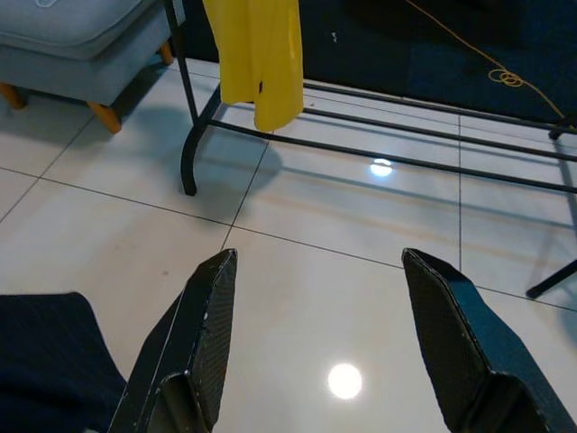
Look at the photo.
(1) Along the viewing direction, how far away is the surface at (341, 206)?
Solution: around 89.1 centimetres
(2) How far does the surface at (374, 237) sit from the surface at (563, 139)?
Solution: around 66.8 centimetres
(3) Camera-to-surface at (117, 30) range?
Solution: around 81.6 centimetres
(4) which one closer to camera, the surface at (4, 247) or the surface at (517, 157)?
Solution: the surface at (4, 247)
(5) Can you tell how far the surface at (376, 116) is from the camera?
Solution: around 108.1 centimetres
(6) From the surface at (117, 30), how far is the surface at (376, 116)?
Solution: around 71.3 centimetres
(7) depth of the surface at (374, 237)
Solution: around 84.1 centimetres
(8) Depth to the surface at (563, 139), please.
Solution: around 102.8 centimetres
